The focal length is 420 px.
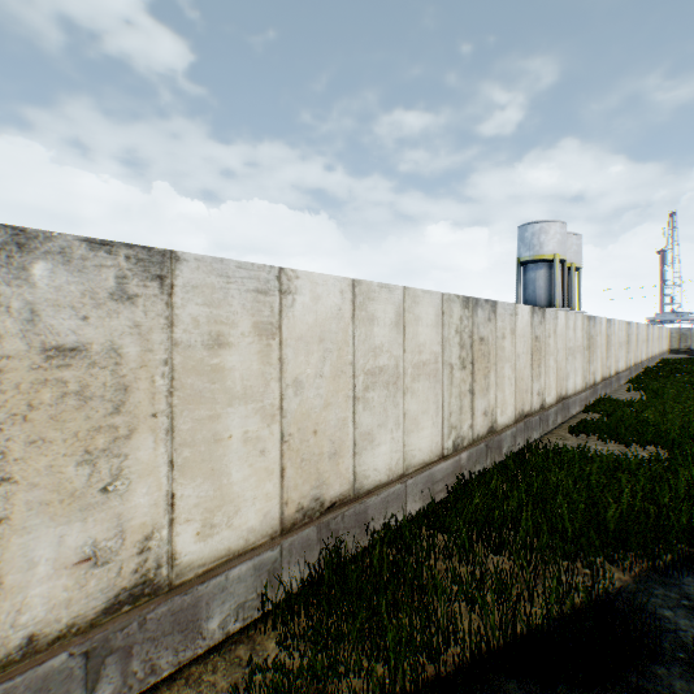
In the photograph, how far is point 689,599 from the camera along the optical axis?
4.72 metres

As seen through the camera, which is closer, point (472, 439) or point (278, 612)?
point (278, 612)

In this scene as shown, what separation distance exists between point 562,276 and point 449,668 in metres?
38.7

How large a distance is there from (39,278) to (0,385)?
0.75 meters

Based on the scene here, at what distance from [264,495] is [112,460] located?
1.62m

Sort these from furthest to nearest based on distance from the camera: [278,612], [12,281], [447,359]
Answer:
1. [447,359]
2. [278,612]
3. [12,281]

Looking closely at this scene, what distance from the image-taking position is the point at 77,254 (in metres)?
3.16

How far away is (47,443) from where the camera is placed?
10.1 feet

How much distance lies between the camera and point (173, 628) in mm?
3766

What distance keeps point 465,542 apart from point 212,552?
3294 mm

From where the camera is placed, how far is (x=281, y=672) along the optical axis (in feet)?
12.8

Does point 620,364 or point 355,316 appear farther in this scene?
point 620,364

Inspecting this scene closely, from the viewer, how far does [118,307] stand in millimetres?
3383

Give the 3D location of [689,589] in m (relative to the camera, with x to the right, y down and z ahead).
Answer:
(4.13, 2.91, 4.91)

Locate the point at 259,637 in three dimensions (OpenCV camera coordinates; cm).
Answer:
(-87, 293, 437)

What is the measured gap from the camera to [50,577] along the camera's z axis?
123 inches

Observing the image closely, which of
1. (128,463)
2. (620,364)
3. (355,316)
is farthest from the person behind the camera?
(620,364)

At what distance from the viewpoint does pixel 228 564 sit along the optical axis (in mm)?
4182

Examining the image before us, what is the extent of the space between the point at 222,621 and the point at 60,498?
6.64ft

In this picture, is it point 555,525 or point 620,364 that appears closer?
point 555,525

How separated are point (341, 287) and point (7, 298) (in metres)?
3.31

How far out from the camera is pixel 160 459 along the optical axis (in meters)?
3.67

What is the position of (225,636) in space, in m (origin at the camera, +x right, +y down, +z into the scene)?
(-1.15, 2.77, 4.15)
